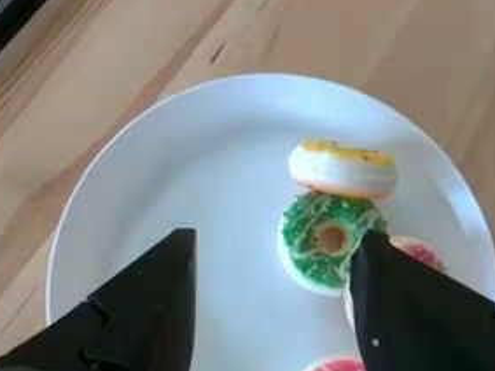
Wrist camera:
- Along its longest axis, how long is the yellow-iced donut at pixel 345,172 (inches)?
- 2.0 in.
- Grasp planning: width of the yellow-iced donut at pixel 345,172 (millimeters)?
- Looks like 22 mm.
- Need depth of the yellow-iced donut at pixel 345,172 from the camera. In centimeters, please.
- 25.9 cm or so.
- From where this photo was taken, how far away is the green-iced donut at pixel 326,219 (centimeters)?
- Somewhere near 26.7 cm.
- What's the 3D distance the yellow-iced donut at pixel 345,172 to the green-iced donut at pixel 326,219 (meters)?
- approx 0.025 m
